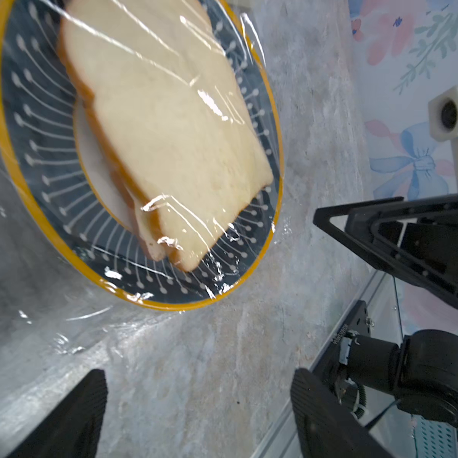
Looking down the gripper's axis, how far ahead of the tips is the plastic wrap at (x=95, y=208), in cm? about 6.1 cm
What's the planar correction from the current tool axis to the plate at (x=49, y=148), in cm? left 6.9 cm / up 6.7 cm
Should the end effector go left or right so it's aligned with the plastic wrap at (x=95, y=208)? left
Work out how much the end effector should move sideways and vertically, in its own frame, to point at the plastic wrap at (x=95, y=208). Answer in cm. left 5.4 cm / up 3.8 cm
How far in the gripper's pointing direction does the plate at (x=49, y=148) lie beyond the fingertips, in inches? about 2.3 in
